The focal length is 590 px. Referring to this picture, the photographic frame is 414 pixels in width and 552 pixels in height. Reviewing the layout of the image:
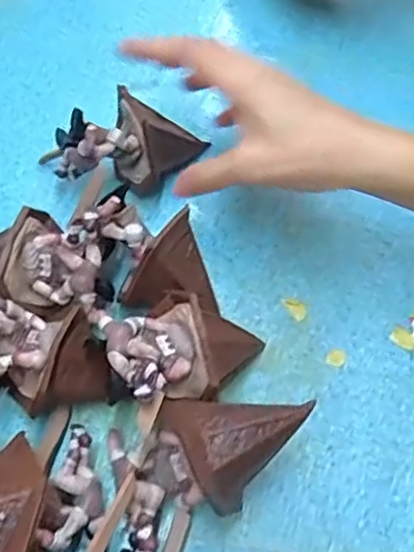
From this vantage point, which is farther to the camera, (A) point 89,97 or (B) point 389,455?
(A) point 89,97

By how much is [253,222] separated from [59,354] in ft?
0.537

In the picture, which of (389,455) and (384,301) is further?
(384,301)

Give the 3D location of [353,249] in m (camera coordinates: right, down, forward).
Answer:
(0.095, -0.018, 0.398)

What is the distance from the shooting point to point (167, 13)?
0.484 meters

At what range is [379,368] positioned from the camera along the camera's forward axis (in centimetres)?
36.4

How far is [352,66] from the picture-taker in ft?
1.567

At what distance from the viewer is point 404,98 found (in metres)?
0.472

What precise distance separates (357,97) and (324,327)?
209mm

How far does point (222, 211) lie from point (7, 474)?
8.64 inches

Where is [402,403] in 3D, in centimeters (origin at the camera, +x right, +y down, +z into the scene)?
(11.2, 7.4, 35.5)

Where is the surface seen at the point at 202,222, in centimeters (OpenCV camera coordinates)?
(-0.3, -3.6, 40.1)

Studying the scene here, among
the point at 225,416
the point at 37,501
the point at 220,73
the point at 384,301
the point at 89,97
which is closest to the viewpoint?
the point at 37,501

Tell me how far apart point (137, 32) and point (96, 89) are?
2.70 inches

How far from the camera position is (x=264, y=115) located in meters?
0.319

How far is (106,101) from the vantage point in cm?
43.6

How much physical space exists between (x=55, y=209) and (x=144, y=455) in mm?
183

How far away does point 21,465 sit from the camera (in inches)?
10.81

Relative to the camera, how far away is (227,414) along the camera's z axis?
0.966 ft

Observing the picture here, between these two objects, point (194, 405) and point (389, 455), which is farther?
point (389, 455)

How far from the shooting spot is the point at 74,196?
40.2 cm

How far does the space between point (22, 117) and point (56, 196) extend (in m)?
0.079

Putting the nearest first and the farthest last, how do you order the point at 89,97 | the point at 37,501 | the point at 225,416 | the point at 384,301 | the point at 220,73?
the point at 37,501 < the point at 225,416 < the point at 220,73 < the point at 384,301 < the point at 89,97
